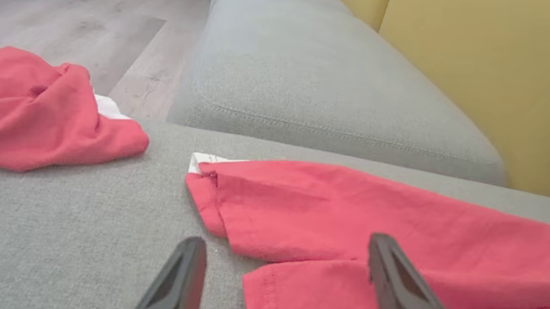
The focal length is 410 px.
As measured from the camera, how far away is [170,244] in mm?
255

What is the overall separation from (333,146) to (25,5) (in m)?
1.924

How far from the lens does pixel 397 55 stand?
3.600 feet

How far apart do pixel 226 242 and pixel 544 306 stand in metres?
0.192

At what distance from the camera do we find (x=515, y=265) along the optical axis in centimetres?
25.6

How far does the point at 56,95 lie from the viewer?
323 mm

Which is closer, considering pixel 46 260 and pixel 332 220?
pixel 46 260

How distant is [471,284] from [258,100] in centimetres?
45.3

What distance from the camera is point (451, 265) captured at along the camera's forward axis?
0.879 feet

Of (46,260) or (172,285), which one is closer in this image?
(172,285)

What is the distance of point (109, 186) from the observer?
298 mm

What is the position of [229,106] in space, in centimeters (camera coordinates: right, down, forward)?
(-6.5, -6.7, 60.8)

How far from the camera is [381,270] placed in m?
0.092

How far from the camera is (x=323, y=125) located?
2.035ft

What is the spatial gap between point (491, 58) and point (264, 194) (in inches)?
30.77

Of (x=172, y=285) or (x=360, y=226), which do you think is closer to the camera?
(x=172, y=285)

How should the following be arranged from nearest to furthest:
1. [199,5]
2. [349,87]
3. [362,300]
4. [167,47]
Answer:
[362,300] < [349,87] < [167,47] < [199,5]

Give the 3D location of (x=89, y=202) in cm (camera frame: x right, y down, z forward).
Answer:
(-12.5, 3.2, 27.7)

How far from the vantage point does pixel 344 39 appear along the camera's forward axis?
1021 millimetres

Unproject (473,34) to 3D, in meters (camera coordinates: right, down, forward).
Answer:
(0.454, -0.272, 0.968)

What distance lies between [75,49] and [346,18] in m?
1.013

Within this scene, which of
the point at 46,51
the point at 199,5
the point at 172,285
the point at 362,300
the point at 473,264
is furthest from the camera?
the point at 199,5

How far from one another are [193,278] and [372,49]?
40.43 inches
